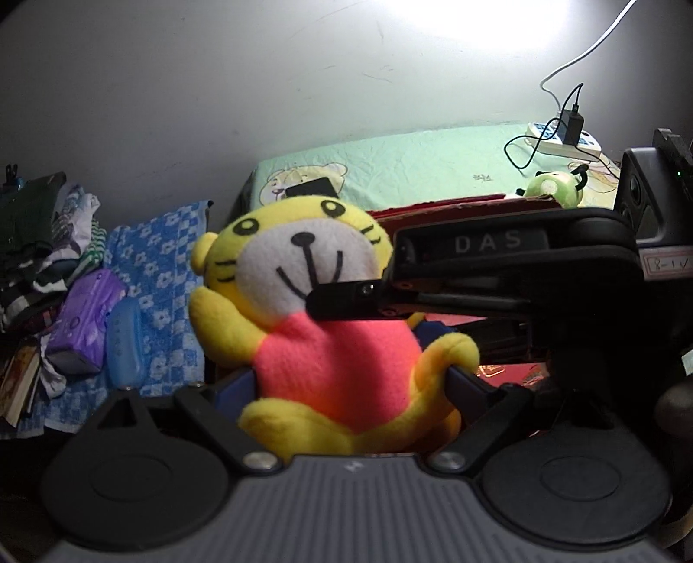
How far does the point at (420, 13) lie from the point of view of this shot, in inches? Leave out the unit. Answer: 16.0
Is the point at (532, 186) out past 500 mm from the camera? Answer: No.
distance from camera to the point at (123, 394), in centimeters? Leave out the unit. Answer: 7.7
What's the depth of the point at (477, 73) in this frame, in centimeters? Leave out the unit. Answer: 51.2
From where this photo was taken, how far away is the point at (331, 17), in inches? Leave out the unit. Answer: 15.6
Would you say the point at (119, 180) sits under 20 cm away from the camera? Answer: No.
